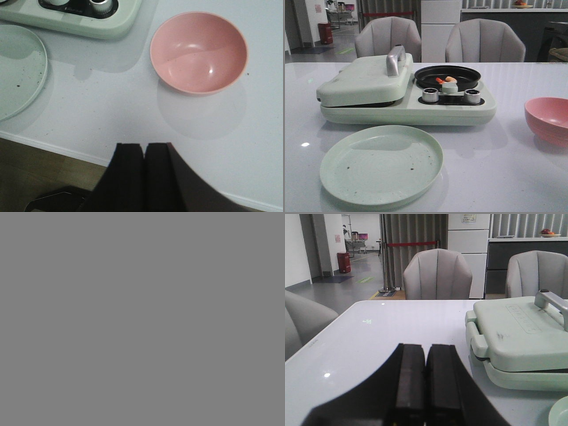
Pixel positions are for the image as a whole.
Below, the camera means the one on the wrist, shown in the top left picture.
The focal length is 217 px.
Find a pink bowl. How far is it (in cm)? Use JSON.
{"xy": [199, 52], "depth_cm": 35.7}
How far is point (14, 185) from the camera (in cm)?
109.5
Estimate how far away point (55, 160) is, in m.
1.13
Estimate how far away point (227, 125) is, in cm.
32.4
